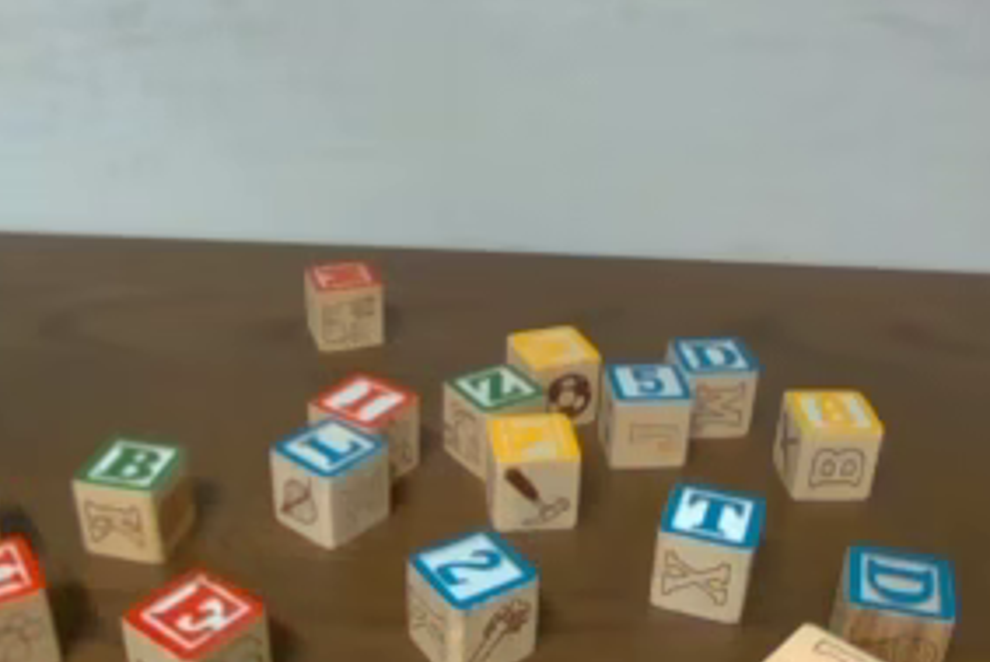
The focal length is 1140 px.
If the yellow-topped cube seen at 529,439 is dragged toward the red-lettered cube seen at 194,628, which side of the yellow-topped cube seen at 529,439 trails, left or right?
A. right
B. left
A.
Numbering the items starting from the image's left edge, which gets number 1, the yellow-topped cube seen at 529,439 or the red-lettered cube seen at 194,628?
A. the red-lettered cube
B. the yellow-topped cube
A.
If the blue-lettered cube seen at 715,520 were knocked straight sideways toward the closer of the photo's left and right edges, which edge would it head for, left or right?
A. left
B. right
B.
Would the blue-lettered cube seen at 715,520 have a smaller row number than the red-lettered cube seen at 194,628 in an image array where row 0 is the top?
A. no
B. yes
B.
